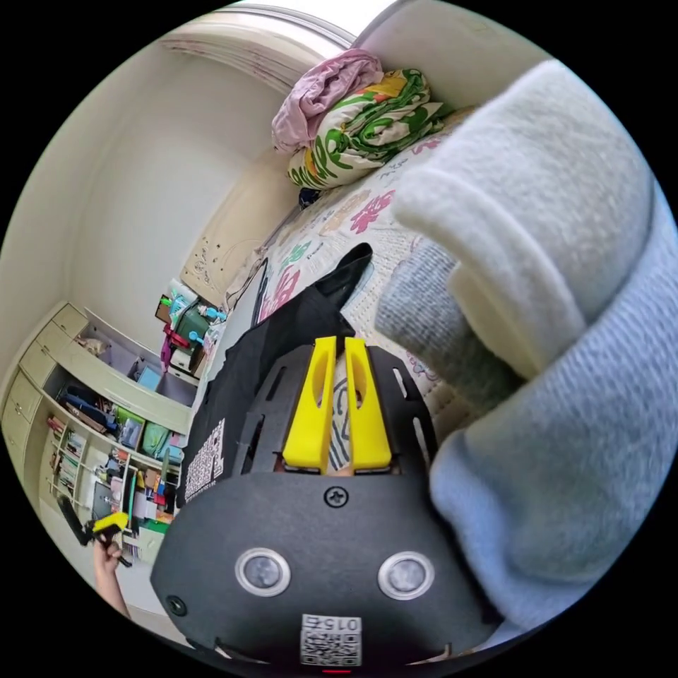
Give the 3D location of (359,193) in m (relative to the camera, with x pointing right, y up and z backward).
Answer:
(0.145, 0.912, -1.005)

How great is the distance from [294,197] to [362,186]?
2563 mm

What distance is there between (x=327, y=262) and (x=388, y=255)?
1.067 feet

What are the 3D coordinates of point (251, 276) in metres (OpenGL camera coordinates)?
(-1.229, 0.979, -2.664)

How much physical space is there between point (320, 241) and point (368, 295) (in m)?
0.69

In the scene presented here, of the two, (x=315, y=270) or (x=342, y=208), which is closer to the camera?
(x=315, y=270)

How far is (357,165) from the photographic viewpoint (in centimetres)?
103.2

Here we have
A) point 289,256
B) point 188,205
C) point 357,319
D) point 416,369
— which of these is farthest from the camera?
point 188,205

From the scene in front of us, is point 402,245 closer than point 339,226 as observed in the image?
Yes

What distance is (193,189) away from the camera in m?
2.37

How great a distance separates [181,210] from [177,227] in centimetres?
33.2

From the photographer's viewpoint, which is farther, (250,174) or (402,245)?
(250,174)

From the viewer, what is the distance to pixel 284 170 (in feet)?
8.39

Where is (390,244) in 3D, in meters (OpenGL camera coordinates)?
(0.144, 0.262, -0.480)

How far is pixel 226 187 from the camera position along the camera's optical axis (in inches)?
100.14

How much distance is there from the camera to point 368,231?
0.62 metres

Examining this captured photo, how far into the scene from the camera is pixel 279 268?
134.9 centimetres

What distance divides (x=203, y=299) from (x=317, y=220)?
3358 mm

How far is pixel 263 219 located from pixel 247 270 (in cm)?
102.6

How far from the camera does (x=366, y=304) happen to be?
433 millimetres

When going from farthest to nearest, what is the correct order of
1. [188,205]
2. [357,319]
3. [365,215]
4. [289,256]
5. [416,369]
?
[188,205] → [289,256] → [365,215] → [357,319] → [416,369]

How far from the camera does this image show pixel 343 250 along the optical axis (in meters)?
0.68

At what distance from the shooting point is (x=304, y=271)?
862mm
